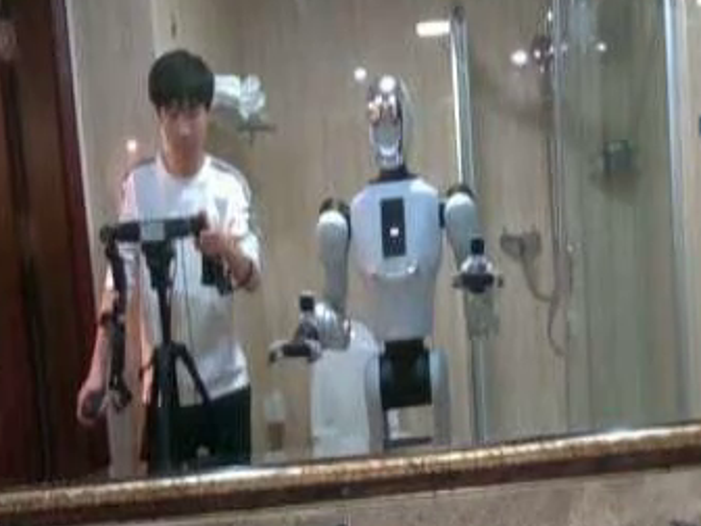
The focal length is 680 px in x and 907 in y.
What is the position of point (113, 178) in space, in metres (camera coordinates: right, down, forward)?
(-0.790, -0.218, 2.559)

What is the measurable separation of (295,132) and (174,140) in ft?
4.394

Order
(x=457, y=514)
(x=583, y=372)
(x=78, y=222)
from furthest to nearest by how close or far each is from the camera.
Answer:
(x=583, y=372)
(x=78, y=222)
(x=457, y=514)

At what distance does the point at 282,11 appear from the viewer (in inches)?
136.60

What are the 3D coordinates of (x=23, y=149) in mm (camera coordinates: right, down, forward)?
(-1028, -272, 2456)

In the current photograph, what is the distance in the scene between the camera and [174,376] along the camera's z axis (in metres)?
2.167

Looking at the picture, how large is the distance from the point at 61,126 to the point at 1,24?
0.302 m

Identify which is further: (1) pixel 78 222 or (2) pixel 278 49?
(2) pixel 278 49

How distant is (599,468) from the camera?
90.0 cm

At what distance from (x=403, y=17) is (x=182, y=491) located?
2.663 meters

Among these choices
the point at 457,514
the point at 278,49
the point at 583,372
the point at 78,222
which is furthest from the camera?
the point at 278,49

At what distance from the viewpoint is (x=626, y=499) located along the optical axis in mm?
893

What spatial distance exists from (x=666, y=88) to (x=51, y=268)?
221.9 centimetres

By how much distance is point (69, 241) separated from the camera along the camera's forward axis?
244.5cm

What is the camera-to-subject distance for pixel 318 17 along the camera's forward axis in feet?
11.297

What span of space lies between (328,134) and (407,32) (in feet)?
1.770

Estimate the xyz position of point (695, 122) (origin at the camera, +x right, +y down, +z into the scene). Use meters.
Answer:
(1.210, -0.379, 2.212)

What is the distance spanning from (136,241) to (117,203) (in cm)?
46.1

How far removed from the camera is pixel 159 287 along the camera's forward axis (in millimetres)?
2131

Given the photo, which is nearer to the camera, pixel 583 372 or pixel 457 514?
pixel 457 514

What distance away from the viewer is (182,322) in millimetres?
2186

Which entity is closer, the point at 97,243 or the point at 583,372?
the point at 97,243

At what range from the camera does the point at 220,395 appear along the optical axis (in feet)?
7.351
